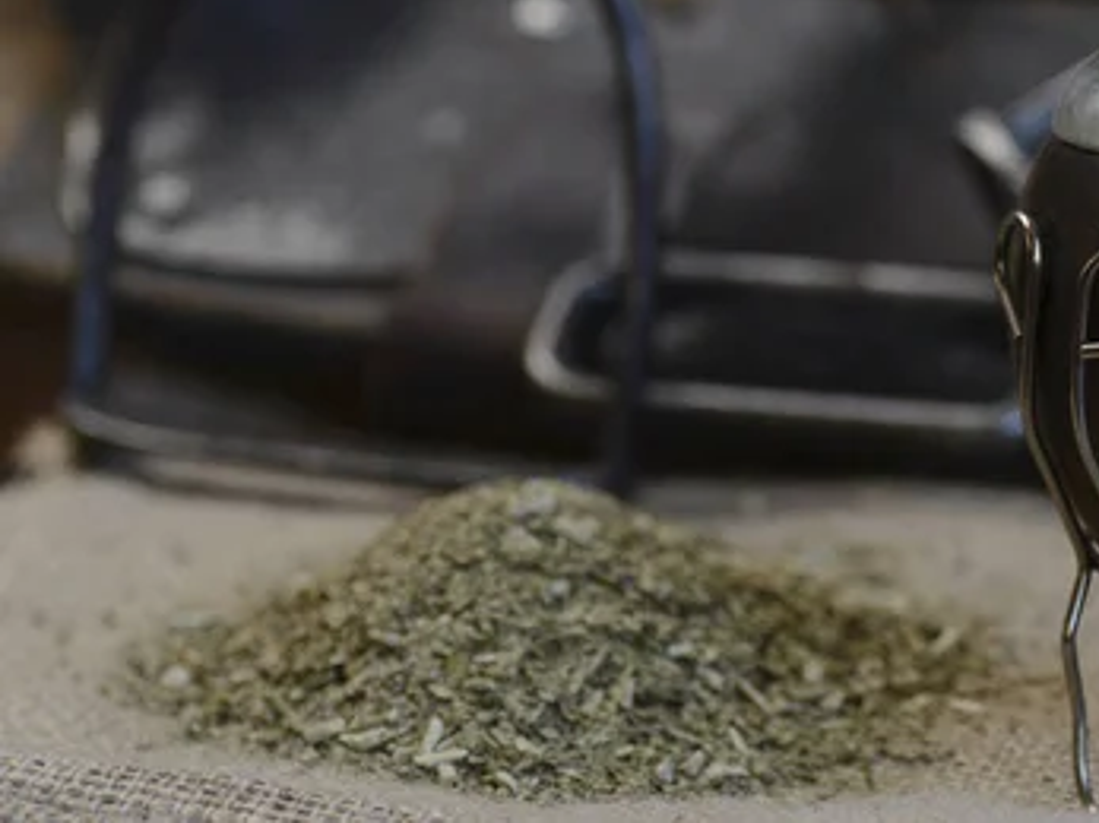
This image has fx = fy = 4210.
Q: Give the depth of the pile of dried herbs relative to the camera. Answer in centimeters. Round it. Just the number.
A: 63
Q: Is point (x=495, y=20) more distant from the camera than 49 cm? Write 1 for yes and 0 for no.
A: 1
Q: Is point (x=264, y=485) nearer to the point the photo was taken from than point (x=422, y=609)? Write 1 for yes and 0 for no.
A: 0
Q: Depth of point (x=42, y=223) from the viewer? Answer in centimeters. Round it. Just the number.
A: 87
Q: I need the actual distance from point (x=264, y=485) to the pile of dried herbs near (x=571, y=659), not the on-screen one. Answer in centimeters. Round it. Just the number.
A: 18
